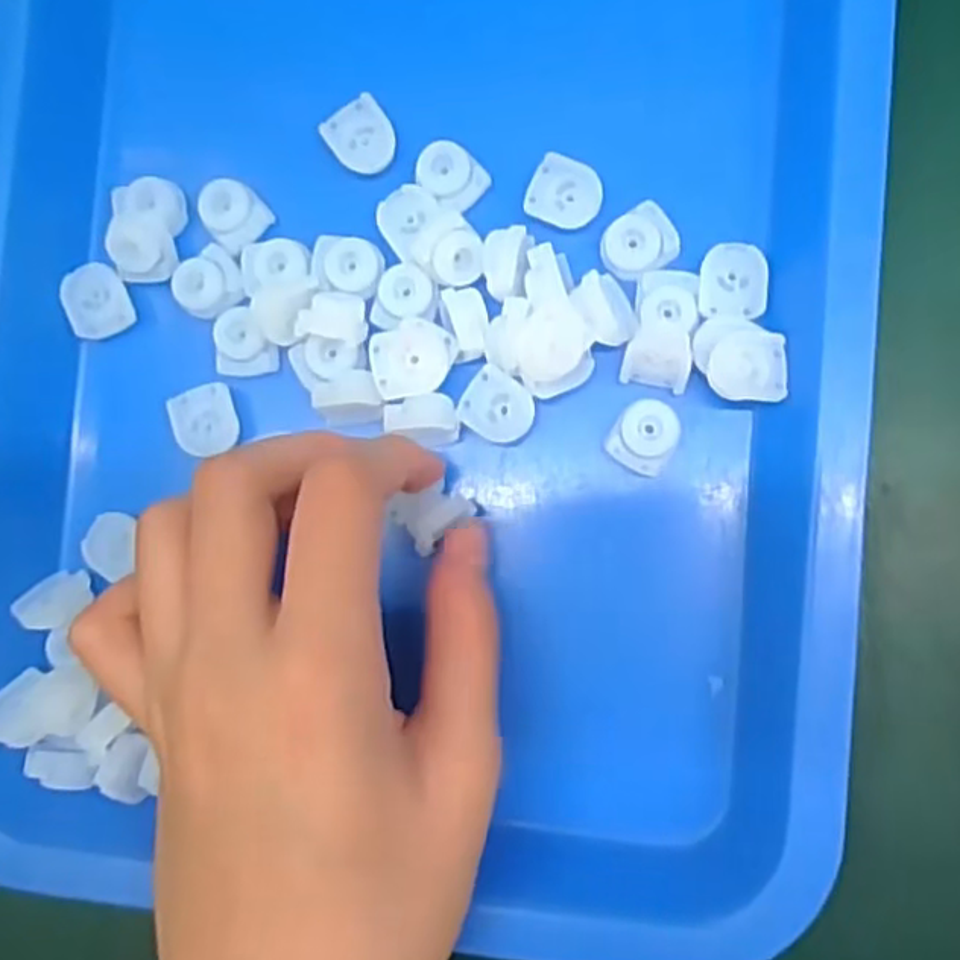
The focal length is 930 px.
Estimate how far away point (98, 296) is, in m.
0.251
